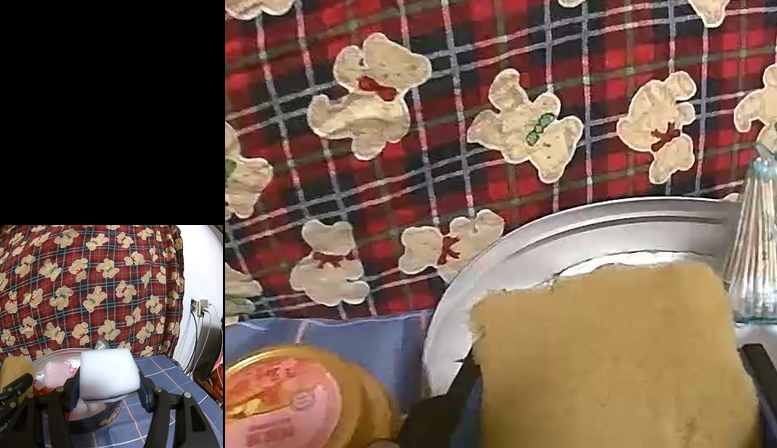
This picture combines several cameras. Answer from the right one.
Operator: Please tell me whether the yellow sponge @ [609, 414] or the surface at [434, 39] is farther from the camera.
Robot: surface at [434, 39]
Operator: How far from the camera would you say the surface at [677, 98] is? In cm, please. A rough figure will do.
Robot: 32
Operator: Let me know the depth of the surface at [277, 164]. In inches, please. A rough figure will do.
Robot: 12
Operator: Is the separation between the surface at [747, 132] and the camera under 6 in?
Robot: no
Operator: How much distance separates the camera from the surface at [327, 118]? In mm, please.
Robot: 287
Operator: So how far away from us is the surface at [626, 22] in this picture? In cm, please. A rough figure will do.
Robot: 29
